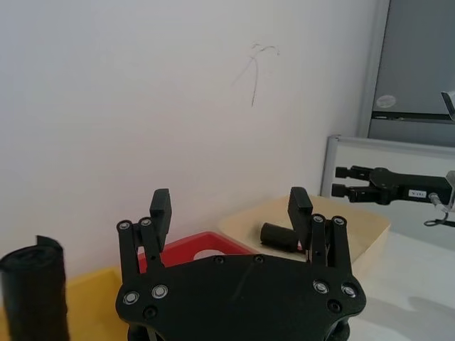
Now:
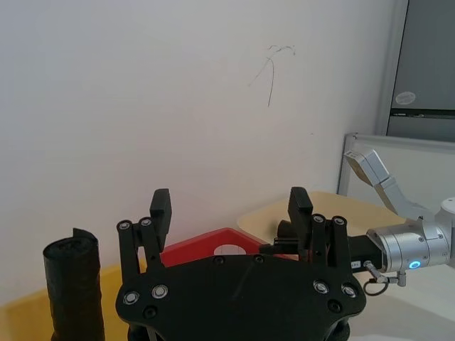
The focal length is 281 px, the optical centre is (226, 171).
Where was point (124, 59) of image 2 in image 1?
[98, 51]
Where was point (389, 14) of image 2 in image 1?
[371, 19]
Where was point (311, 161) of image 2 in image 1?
[294, 163]
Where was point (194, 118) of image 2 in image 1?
[174, 117]
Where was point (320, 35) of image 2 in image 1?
[304, 36]
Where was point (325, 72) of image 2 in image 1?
[309, 74]
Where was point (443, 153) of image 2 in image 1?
[423, 155]
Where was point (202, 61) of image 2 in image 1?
[183, 57]
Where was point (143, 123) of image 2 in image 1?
[119, 121]
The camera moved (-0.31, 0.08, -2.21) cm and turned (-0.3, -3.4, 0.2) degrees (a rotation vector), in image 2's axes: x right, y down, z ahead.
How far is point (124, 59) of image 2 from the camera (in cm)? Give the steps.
In image 1: (98, 51)
Lens distortion: small
Without the rotation = (98, 51) rotated by (0.3, 3.4, -0.2) degrees = (117, 53)
Shift in x = 117 - 124 = -7 px, too small to triangulate
Depth ≈ 41.3 cm
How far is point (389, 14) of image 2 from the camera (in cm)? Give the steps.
In image 1: (371, 19)
Lens distortion: small
Without the rotation = (371, 19) rotated by (0.3, 3.4, -0.2) degrees = (393, 11)
Shift in x = 393 - 389 = 4 px, too small to triangulate
Depth ≈ 109.1 cm
